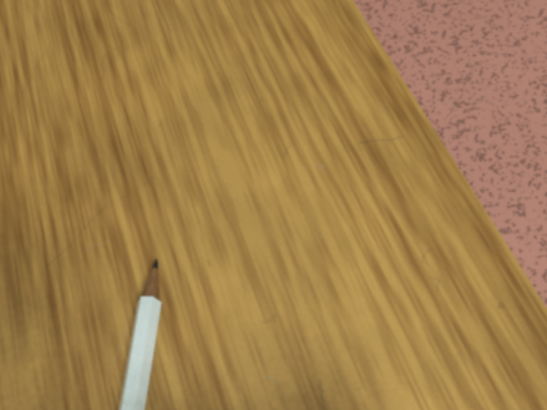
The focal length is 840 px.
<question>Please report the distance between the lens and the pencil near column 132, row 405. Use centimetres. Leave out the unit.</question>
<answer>29.1</answer>
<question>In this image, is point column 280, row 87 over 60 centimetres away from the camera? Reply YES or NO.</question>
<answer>NO</answer>
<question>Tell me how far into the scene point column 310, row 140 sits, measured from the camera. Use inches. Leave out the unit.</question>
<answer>14.6</answer>
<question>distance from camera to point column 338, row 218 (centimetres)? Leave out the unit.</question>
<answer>34.3</answer>
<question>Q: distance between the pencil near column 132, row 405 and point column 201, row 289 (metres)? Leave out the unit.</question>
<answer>0.057</answer>
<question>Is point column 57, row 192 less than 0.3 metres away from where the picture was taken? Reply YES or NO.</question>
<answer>NO</answer>
